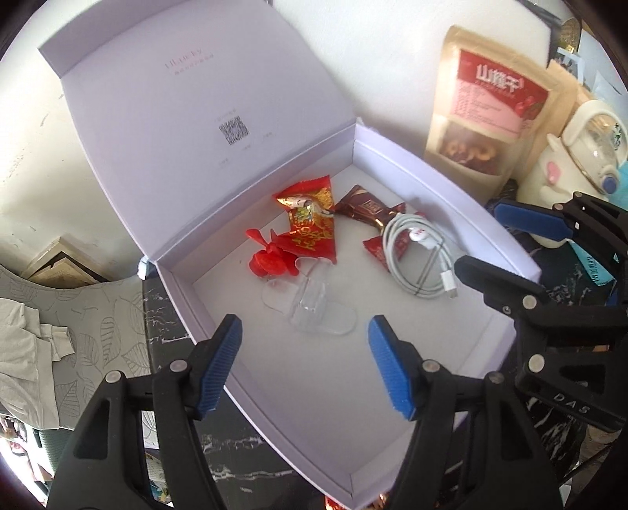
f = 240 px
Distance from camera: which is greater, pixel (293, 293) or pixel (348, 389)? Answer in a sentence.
Comparing pixel (293, 293) with pixel (348, 389), the object at greater depth is pixel (293, 293).
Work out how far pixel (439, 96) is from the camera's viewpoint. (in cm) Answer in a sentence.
From where the picture was taken, pixel (439, 96) is about 14.9 cm away.
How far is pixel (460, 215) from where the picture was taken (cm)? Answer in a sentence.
Along the camera's viewing axis, pixel (460, 215) is 17.9 cm out.
